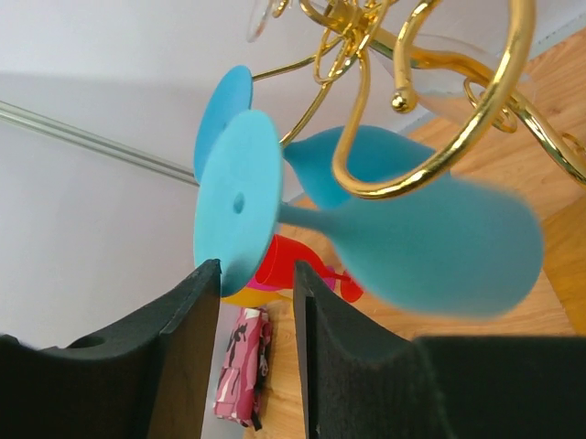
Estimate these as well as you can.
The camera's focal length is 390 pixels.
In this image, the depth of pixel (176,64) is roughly 25.4 in.
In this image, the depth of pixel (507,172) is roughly 18.5 in.
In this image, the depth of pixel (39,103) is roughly 32.2 in.
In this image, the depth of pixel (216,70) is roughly 25.4 in.
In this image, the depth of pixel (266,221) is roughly 5.4 in.
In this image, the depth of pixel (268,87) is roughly 26.1 in.
